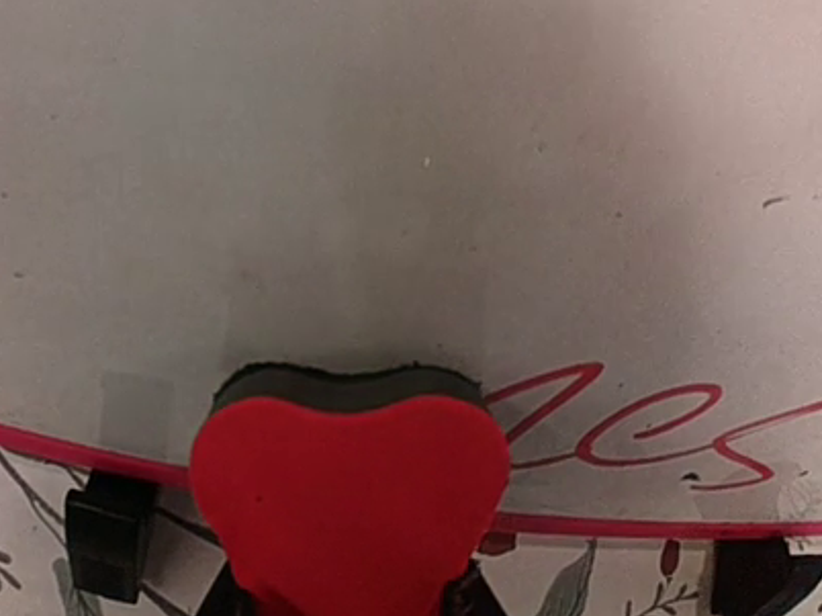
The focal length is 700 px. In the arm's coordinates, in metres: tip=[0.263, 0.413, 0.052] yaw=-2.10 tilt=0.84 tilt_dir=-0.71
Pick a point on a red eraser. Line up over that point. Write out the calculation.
Red eraser: pixel (348, 486)
Where the gripper would land: (350, 582)
Gap right in the image: about -0.004 m
Gap up in the image: about 0.015 m
Image right, in the arm's axes = (cos(yaw), sin(yaw)) = (cos(-2.10), sin(-2.10)) = (-0.505, -0.863)
Image up, in the arm's axes = (-sin(yaw), cos(yaw)) = (0.863, -0.505)
Move = gap right * image right + gap up * image up = -0.004 * (-0.505, -0.863) + 0.015 * (0.863, -0.505) = (0.015, -0.004) m
Target = tip + move = (0.263, 0.413) + (0.015, -0.004) = (0.278, 0.409) m
Length of the move = sqrt(0.015^2 + (-0.004)^2) = 0.016 m
Lined up before the move (within 0.02 m)? 0.016 < 0.02, so yes
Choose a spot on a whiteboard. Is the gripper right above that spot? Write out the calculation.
Whiteboard: pixel (299, 107)
Where the gripper would land: (350, 582)
Gap right in the image: about -0.014 m
Gap up in the image: about 0.047 m
Image right, in the arm's axes = (cos(yaw), sin(yaw)) = (cos(-2.10), sin(-2.10)) = (-0.505, -0.863)
Image up, in the arm's axes = (-sin(yaw), cos(yaw)) = (0.863, -0.505)
Move = gap right * image right + gap up * image up = -0.014 * (-0.505, -0.863) + 0.047 * (0.863, -0.505) = (0.048, -0.012) m
Target = tip + move = (0.263, 0.413) + (0.048, -0.012) = (0.311, 0.401) m
Length of the move = sqrt(0.048^2 + (-0.012)^2) = 0.049 m
Lined up (within 0.02 m)? 0.049 >= 0.02, so no
